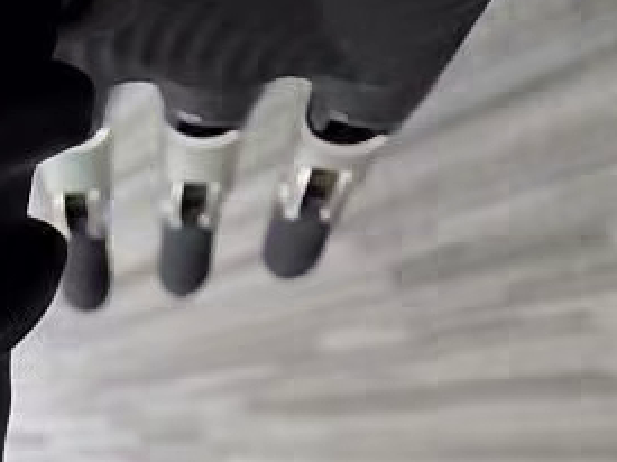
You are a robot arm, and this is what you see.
- Tell me how far into the scene point 604,337 sits, measured from the camera. Report lengths in inches. Format: JSON
- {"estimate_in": 26.6}
- Tell me how far into the scene point 588,243 sits, measured from the camera. Report lengths in inches. Format: JSON
- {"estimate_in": 25.9}
- Tell me how far into the scene point 422,142 sits, measured from the camera. Report lengths in inches. Format: JSON
- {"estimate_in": 28.1}
- Tell me how far into the scene point 315,32 sits, measured from the camera. Report lengths in inches. Format: JSON
- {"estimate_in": 3.9}
- Tell me how far into the scene point 212,371 sits, measured from the camera. Report lengths in inches. Format: JSON
- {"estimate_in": 41.4}
- Tell me how far into the scene point 194,43 sits, measured from the camera. Report lengths in inches. Format: JSON
- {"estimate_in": 3.7}
- Looking at this photo, what's the depth of point 247,310 (inches)? Format: JSON
- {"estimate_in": 37.3}
- What is the distance between point 194,43 and point 315,32, measured point to point (inches)? Format: JSON
- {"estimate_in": 0.6}
